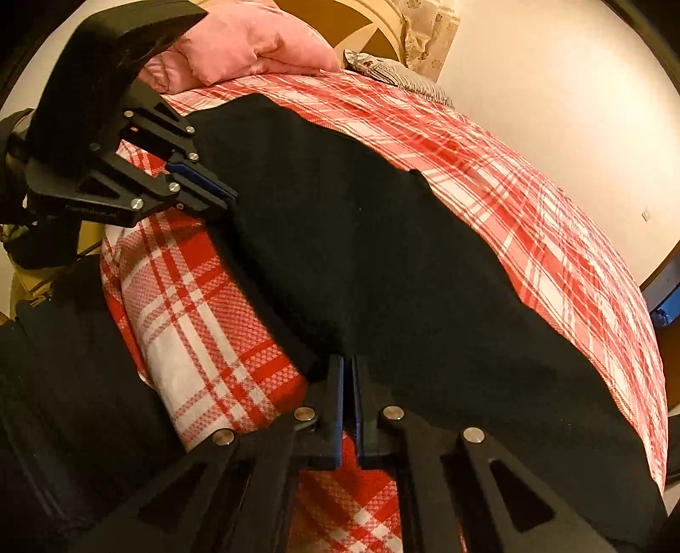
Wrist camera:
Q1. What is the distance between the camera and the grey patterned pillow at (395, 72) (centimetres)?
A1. 84.8 centimetres.

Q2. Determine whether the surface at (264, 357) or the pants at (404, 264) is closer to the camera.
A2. The surface at (264, 357).

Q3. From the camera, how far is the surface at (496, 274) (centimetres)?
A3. 16.7 centimetres.

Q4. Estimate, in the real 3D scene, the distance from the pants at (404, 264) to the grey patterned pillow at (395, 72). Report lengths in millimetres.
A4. 1216 millimetres.

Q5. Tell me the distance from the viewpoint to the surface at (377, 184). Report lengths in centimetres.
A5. 18.3 centimetres.

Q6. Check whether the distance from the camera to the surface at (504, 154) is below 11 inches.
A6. No.

